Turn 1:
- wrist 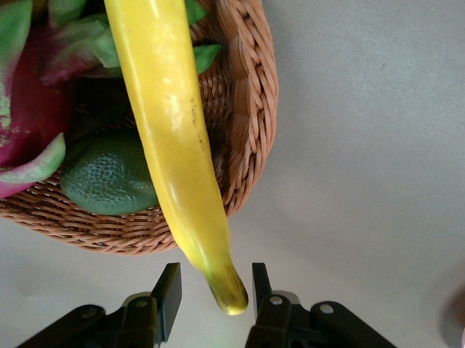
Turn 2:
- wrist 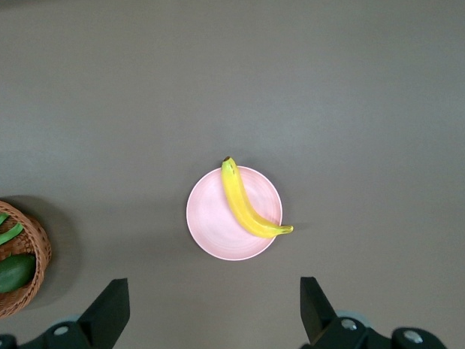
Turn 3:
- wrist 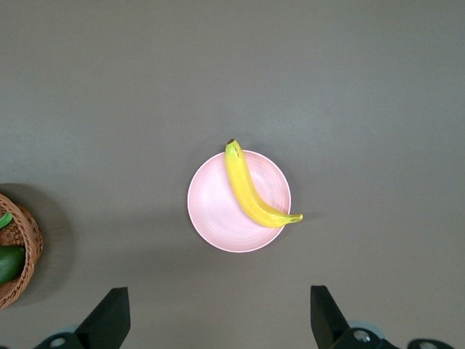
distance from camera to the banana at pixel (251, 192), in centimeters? 57.1
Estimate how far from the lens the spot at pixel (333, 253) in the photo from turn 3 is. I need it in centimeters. 60.6
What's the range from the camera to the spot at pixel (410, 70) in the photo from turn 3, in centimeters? 58.4
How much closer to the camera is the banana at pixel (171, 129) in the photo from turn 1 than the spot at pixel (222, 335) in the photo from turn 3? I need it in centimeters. 48.4
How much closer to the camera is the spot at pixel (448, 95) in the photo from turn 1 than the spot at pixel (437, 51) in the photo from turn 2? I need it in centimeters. 39.0
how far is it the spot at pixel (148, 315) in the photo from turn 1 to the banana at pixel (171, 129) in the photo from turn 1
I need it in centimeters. 8.3
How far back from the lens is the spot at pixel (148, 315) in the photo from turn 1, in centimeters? 10.6
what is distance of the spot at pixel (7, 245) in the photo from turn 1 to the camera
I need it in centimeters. 32.5
